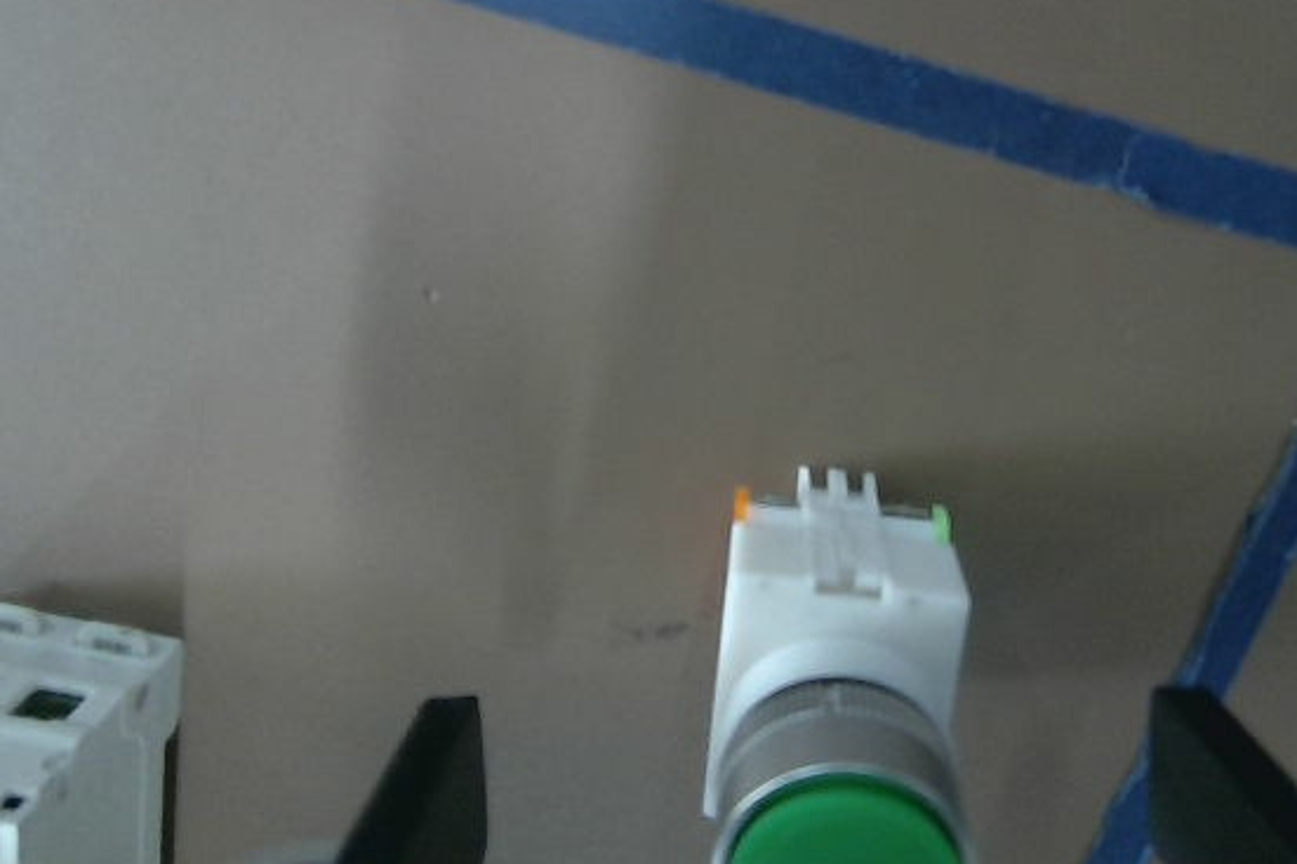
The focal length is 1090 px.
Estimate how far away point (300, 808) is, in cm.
18.6
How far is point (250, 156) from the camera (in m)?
0.153
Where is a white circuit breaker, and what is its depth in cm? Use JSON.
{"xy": [57, 747], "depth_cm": 14.8}
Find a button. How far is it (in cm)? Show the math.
Position in the image: (839, 688)
Opposite edges: (716, 676), (959, 676)
Span in the image = 959 - 716 = 243 px
Actual span ≈ 2.9 cm
Distance = focal length * actual span / span in the image = 1090 * 2.9 / 243 = 13.0 cm
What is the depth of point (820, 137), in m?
0.150
